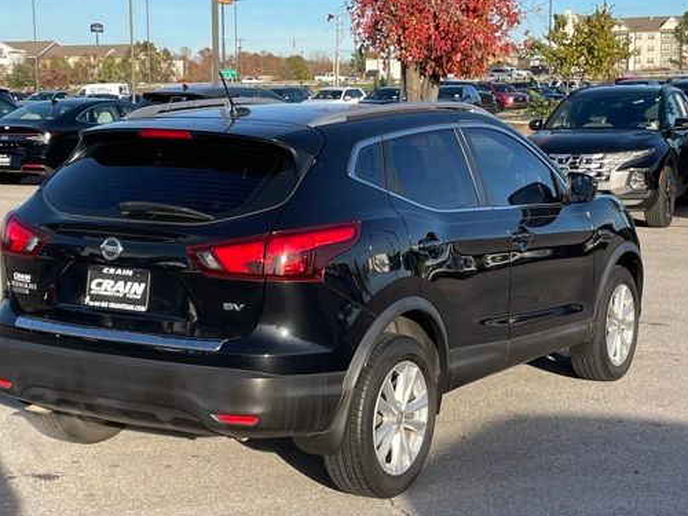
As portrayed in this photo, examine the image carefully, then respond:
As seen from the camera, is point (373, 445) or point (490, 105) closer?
point (373, 445)

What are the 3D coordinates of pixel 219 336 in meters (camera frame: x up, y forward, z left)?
(-0.32, 4.85, 0.51)

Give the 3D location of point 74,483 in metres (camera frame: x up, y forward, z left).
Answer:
(-1.07, 5.58, 1.28)

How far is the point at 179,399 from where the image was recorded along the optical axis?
483 cm

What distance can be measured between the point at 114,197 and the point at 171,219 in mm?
397

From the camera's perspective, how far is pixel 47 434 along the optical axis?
20.4 ft

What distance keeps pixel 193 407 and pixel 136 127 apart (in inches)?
55.0

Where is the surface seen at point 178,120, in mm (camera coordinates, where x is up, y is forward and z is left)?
(649, 5565, 783)

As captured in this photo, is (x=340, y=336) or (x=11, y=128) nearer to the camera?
(x=340, y=336)

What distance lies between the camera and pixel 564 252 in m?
6.78

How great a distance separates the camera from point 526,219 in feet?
21.2

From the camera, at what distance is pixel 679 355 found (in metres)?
8.18

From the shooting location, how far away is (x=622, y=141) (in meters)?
14.8

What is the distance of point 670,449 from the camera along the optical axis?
240 inches

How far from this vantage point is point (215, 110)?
19.3 feet

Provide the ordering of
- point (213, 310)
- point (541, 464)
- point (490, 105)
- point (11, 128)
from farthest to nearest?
1. point (490, 105)
2. point (11, 128)
3. point (541, 464)
4. point (213, 310)

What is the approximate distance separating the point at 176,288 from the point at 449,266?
1.44 meters

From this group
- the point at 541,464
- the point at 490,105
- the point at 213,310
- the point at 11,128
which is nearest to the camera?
the point at 213,310

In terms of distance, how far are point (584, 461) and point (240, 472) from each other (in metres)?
1.71

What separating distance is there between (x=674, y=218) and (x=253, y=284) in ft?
42.2

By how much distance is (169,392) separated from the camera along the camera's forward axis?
15.9 feet

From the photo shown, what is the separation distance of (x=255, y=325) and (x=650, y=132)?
11.4 m

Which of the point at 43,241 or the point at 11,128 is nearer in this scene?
the point at 43,241
